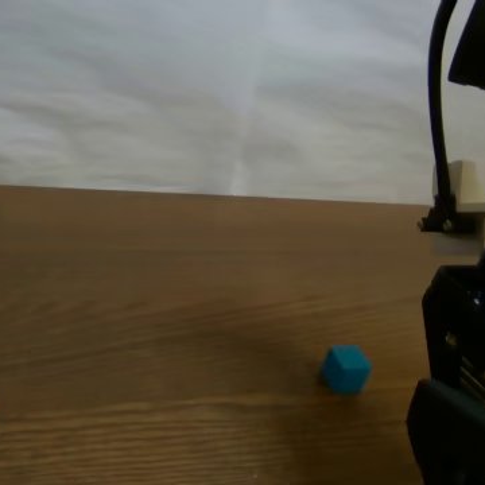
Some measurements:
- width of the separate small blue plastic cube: 39mm
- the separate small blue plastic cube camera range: 345mm
